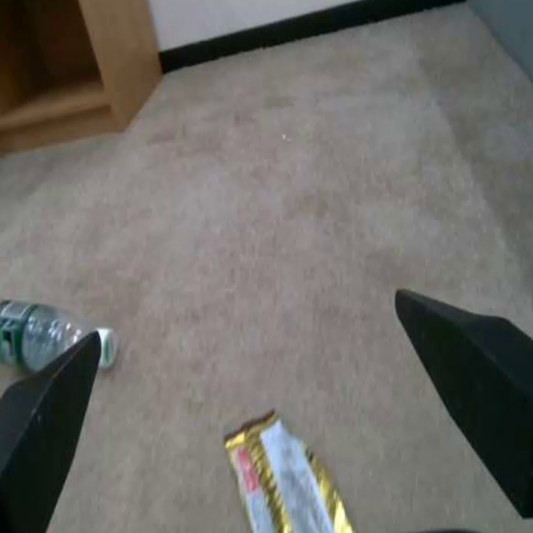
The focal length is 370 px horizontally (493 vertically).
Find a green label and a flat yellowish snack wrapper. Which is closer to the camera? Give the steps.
Green label: at (3, 332), depth ~ 40.9 cm
Flat yellowish snack wrapper: at (288, 483), depth ~ 28.4 cm
Comparison: 28.4 < 40.9
Closer: flat yellowish snack wrapper
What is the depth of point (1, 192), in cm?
83.5
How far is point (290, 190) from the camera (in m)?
0.557
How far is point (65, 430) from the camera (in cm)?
10.5
